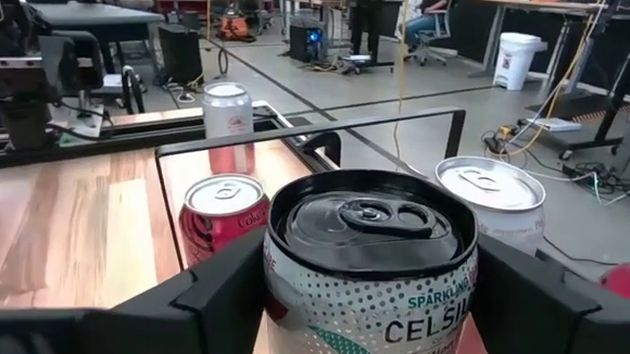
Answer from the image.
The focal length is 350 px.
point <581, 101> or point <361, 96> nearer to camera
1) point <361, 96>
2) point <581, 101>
2
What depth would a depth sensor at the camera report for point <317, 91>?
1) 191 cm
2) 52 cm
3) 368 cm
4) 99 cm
3
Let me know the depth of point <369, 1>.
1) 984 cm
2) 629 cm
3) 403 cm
3
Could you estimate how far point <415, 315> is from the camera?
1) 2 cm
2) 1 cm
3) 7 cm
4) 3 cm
3
